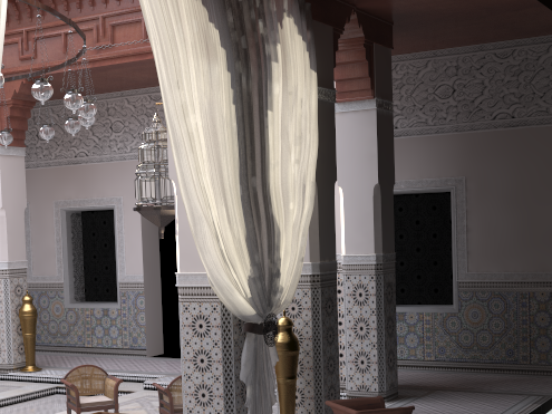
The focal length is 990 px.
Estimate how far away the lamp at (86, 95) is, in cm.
453.2
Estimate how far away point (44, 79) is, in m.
3.570
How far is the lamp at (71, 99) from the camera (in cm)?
483.6
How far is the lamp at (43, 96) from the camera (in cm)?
509.4
